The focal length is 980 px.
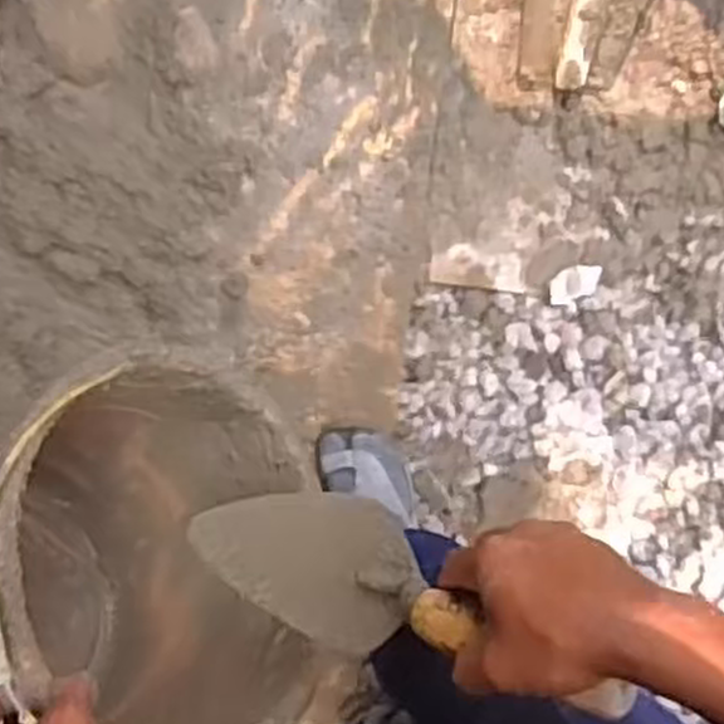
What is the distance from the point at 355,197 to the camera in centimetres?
119.7

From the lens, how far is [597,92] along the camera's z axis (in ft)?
3.976

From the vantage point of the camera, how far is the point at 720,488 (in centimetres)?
111.1

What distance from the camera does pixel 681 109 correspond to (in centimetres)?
120.5

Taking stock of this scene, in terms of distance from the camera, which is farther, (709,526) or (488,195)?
(488,195)

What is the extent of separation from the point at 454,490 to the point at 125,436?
0.540 m

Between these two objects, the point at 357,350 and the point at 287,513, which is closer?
the point at 287,513

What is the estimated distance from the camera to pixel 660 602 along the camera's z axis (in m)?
0.449

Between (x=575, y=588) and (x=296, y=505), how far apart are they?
0.742 ft

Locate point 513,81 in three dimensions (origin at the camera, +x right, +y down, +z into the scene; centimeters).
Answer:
(19.5, -36.1, 122.8)

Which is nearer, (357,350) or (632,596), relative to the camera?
(632,596)

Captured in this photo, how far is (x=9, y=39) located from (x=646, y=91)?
0.783 metres

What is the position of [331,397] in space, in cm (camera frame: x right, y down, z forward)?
(-3.8, 4.1, 122.3)

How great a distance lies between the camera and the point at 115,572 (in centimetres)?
81.0

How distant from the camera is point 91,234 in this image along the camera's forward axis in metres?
1.157

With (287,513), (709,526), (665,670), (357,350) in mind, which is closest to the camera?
(665,670)

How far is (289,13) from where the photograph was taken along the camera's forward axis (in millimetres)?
1158

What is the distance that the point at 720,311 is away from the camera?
1.196 metres

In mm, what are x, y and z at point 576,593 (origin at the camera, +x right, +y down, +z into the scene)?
(97, 103, 463)

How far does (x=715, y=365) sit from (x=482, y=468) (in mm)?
304

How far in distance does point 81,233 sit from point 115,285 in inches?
2.92

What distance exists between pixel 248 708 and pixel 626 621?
349 millimetres

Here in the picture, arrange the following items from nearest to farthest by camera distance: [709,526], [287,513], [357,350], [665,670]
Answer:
[665,670] < [287,513] < [709,526] < [357,350]
